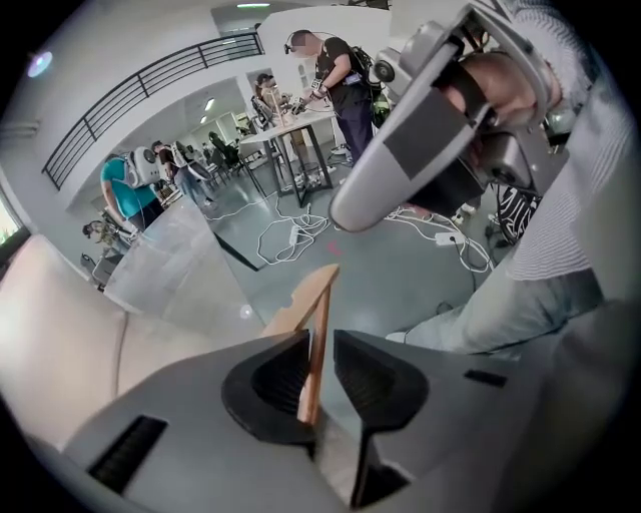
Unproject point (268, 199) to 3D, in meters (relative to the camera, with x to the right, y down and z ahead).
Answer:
(-0.658, -0.748, 1.868)

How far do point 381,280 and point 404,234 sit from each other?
440 mm

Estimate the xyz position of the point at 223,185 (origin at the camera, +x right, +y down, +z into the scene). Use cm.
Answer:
(-220.3, -164.5, 298.3)

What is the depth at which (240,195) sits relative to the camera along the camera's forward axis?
2.253m

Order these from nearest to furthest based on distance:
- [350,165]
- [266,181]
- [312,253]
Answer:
1. [312,253]
2. [350,165]
3. [266,181]

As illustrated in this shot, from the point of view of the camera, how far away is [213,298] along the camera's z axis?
0.477 ft

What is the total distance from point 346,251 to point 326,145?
9.478 feet

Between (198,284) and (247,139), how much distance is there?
172.8cm

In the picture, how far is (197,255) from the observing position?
20.5cm

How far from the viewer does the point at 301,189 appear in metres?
1.725

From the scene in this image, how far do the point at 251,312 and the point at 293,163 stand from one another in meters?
3.074

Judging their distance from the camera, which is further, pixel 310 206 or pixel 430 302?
pixel 310 206

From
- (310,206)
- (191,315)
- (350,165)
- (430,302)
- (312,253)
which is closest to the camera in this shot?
(191,315)

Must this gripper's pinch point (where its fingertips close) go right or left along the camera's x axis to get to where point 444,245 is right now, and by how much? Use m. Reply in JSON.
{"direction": "right", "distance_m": 0.909}

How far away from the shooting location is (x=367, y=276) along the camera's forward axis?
37.53 inches

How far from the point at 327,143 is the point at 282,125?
2.295 m

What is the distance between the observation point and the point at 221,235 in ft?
5.444

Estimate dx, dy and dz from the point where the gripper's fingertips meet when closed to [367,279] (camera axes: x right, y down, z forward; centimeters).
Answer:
(30.2, 9.2, 83.1)

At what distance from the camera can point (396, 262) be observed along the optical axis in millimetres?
960

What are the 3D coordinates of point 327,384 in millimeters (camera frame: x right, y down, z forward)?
(41, 644, 627)

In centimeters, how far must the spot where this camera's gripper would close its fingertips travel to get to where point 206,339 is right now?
12.1

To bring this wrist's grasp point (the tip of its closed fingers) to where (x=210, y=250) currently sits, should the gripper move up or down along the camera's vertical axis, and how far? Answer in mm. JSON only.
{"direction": "up", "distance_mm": 62}

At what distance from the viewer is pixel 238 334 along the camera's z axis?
0.375 feet

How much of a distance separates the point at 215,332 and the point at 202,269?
104 millimetres

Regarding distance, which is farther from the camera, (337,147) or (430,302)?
(337,147)

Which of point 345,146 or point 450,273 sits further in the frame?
point 345,146

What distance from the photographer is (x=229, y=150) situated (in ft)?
9.143
